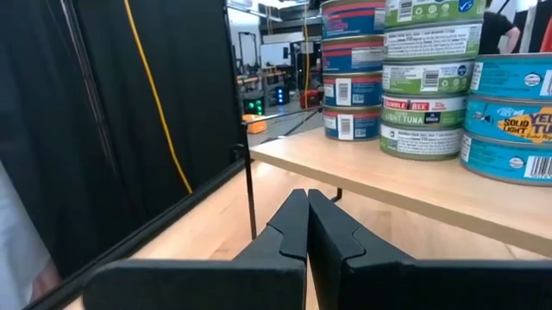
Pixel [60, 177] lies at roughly 116.4 centimetres from the camera.
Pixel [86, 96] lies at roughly 144.5 centimetres from the camera.
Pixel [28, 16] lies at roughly 106.4 centimetres from the camera.
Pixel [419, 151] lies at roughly 28.4 centimetres from the camera.
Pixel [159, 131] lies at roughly 171.7 centimetres from the camera.
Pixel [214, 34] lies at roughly 171.0 centimetres from the camera.
